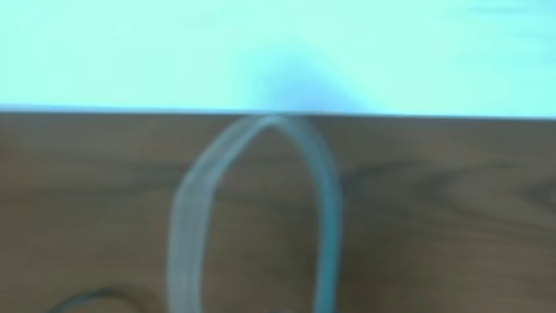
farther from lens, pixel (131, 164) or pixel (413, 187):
Pixel (131, 164)
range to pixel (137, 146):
0.543m
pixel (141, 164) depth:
0.523m
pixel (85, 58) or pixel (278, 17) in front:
Pixel (278, 17)
